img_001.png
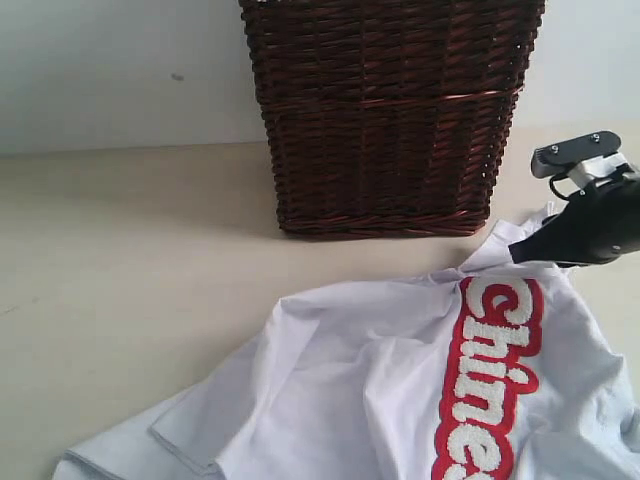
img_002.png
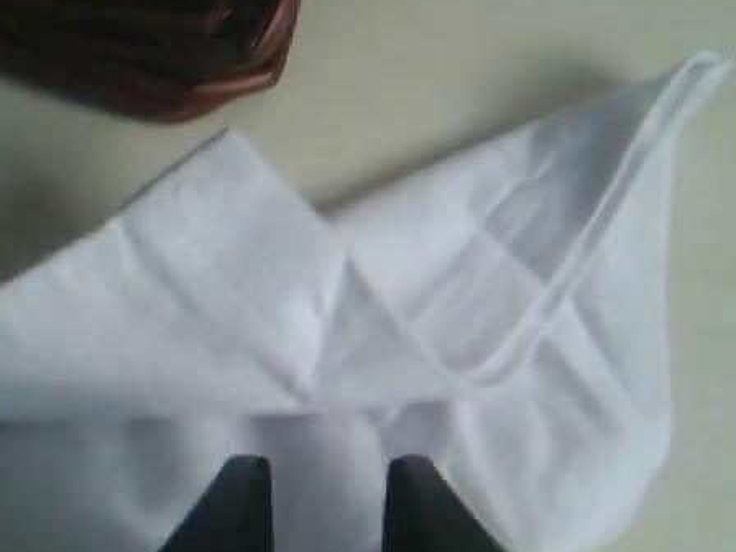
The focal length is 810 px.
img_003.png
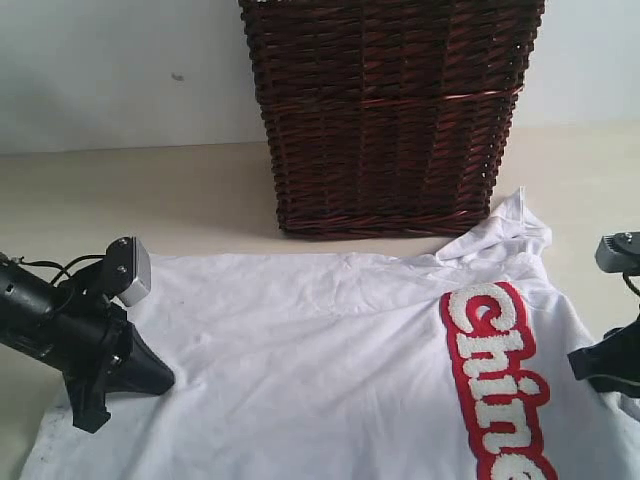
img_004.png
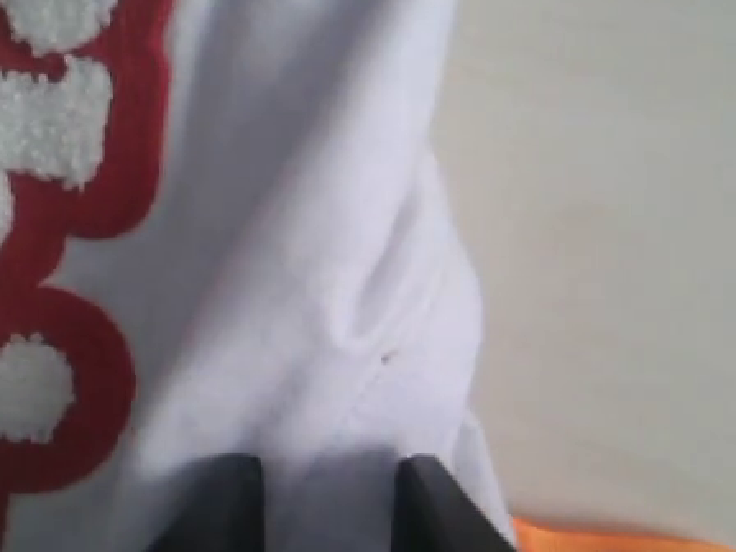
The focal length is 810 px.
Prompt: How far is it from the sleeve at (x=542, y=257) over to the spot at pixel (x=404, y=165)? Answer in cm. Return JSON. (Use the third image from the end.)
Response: {"result_cm": 4.0}

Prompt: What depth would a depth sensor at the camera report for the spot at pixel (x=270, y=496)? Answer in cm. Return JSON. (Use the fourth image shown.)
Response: {"result_cm": 12.0}

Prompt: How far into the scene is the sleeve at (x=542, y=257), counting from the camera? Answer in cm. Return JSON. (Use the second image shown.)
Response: {"result_cm": 19.5}

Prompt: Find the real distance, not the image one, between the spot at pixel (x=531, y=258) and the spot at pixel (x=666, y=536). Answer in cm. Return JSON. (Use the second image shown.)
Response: {"result_cm": 6.8}

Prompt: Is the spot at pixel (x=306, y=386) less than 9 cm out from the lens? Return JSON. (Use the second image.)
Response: {"result": false}

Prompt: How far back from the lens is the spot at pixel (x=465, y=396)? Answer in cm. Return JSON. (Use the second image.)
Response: {"result_cm": 18.2}

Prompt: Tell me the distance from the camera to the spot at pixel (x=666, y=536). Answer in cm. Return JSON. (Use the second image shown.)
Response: {"result_cm": 18.3}

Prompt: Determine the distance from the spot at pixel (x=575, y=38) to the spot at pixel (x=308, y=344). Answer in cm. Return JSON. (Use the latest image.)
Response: {"result_cm": 7.7}

